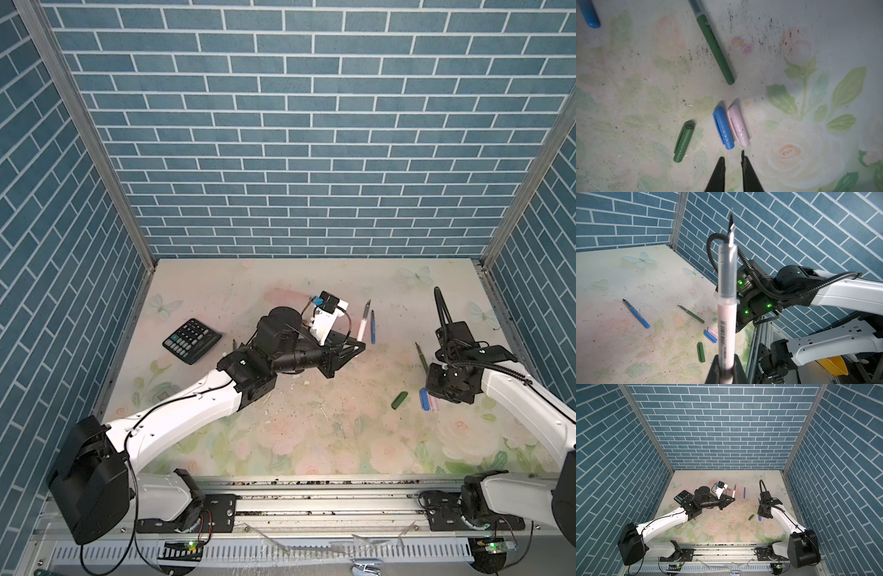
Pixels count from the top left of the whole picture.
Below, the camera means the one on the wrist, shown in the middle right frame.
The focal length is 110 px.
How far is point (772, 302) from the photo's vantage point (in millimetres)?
216

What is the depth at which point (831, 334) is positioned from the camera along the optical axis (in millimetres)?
292

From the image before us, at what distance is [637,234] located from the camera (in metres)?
0.500

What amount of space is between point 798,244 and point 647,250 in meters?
0.725

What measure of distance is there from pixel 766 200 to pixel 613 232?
63.3 centimetres

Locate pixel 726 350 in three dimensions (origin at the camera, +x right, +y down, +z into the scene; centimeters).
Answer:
(0.1, 3.3, 7.2)

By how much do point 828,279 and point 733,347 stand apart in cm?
21.9

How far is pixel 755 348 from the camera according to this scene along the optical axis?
0.491 m

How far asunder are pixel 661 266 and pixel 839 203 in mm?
751

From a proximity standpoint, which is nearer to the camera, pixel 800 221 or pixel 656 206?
pixel 800 221

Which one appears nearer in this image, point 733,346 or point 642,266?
point 733,346

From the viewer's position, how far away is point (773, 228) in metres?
0.486

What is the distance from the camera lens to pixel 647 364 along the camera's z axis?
0.912 feet

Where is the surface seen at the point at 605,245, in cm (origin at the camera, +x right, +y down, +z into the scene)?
(-47.7, -19.2, 42.8)

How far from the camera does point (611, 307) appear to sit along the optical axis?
317 millimetres

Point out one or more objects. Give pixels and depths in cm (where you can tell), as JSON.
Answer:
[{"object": "blue pen", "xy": [636, 314], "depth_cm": 33.1}, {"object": "pink-white pen", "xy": [727, 308]}]

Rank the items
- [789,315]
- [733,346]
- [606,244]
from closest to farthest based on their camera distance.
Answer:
[733,346], [606,244], [789,315]

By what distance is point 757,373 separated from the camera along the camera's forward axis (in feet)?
1.331
